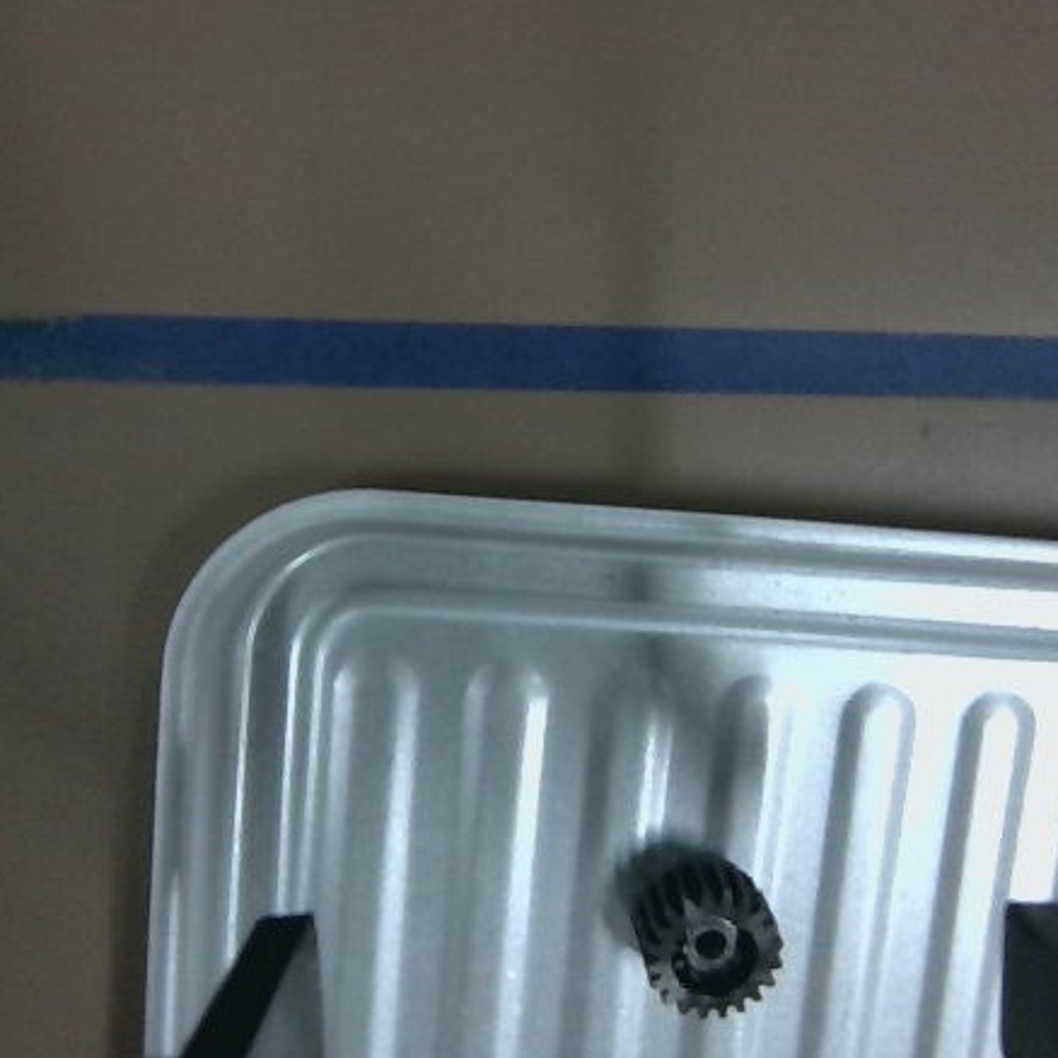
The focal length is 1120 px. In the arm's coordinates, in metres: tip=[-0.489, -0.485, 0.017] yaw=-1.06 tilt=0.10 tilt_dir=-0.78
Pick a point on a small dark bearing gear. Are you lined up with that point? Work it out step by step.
Small dark bearing gear: at (711, 940)
Where the gripper would land: (637, 893)
Offset right in the image ≈ 0.011 m
Offset up in the image ≈ -0.007 m
Image right, in the arm's axes = (cos(yaw), sin(yaw)) = (cos(-1.06), sin(-1.06)) = (0.489, -0.872)
Image up, in the arm's axes = (-sin(yaw), cos(yaw)) = (0.872, 0.489)
Move = offset right × image right + offset up × image up = 0.011 × (0.489, -0.872) + (-0.007) × (0.872, 0.489) = (-0.001, -0.013) m
New position = tip + move = (-0.489, -0.485) + (-0.001, -0.013) = (-0.490, -0.498) m
Length of the move = √((-0.001)² + (-0.013)²) = 0.013 m
Lined up (within 0.02 m)? 0.013 < 0.02, so yes
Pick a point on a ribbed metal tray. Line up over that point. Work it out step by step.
Ribbed metal tray: at (1001, 650)
Where the gripper would land: (637, 893)
Offset right in the image ≈ 0.059 m
Offset up in the image ≈ 0.036 m
Image right, in the arm's axes = (cos(yaw), sin(yaw)) = (cos(-1.06), sin(-1.06)) = (0.489, -0.872)
Image up, in the arm's axes = (-sin(yaw), cos(yaw)) = (0.872, 0.489)
Move = offset right × image right + offset up × image up = 0.059 × (0.489, -0.872) + 0.036 × (0.872, 0.489) = (0.060, -0.034) m
New position = tip + move = (-0.489, -0.485) + (0.060, -0.034) = (-0.429, -0.519) m
Length of the move = √(0.060² + (-0.034)²) = 0.069 m
Lined up already (within 0.02 m)? 0.069 ≥ 0.02, so no
